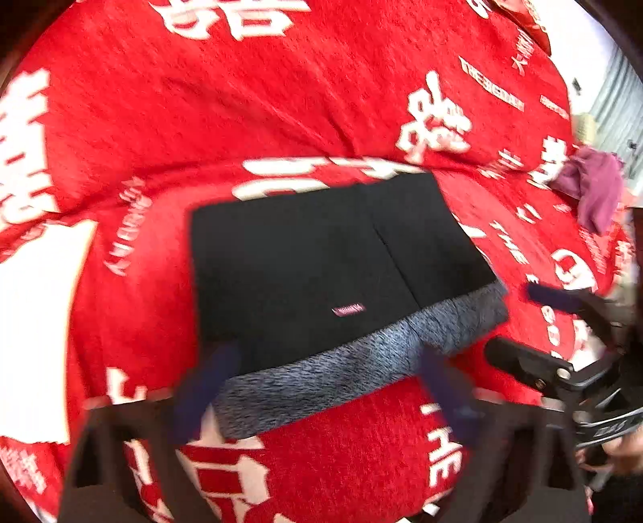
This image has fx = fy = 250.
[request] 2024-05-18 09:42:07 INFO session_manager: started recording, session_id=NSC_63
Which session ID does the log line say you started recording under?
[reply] The log line gives the session ID as NSC_63.
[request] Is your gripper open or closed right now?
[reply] It's open.
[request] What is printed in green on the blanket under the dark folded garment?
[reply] The printing is white, not green.
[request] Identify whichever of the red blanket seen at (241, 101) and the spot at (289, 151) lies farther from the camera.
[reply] The spot at (289, 151)
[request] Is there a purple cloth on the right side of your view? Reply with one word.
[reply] Yes
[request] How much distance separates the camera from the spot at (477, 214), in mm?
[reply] 386 mm
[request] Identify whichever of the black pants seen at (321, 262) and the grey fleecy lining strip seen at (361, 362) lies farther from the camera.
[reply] The black pants
